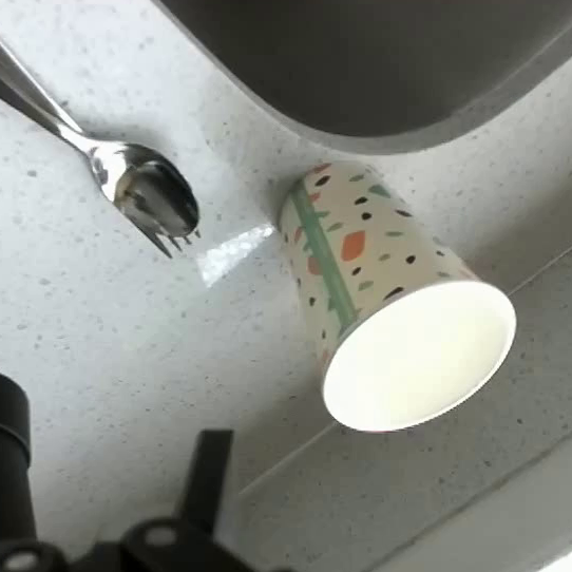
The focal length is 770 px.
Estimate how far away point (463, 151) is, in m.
0.405
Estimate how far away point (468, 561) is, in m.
0.437
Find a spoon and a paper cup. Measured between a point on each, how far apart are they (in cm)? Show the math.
Spoon: at (141, 184), depth ≈ 32.9 cm
Paper cup: at (408, 321), depth ≈ 31.2 cm
Offset in the image plane ≈ 12.6 cm
Depth offset = 32.9 - 31.2 = 1.7 cm
Total distance = √(offset in the image plane² + depth offset²) = √(12.6² + 1.7²) = 12.7 cm
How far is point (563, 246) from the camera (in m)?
0.488
